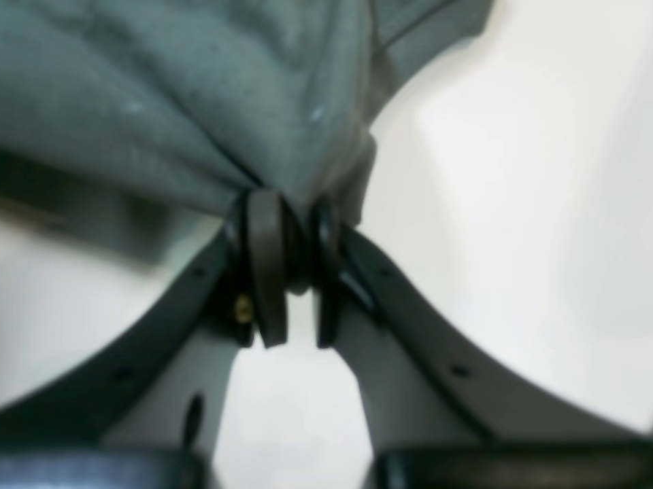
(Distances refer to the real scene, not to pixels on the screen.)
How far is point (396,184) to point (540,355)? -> roughly 11.4 cm
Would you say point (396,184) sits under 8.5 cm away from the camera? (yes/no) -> no
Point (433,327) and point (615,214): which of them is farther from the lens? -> point (615,214)
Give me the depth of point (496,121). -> roughly 19.3 cm
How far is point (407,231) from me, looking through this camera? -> roughly 19.4 cm
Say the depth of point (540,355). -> roughly 19.9 cm
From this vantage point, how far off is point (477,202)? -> roughly 19.5 cm
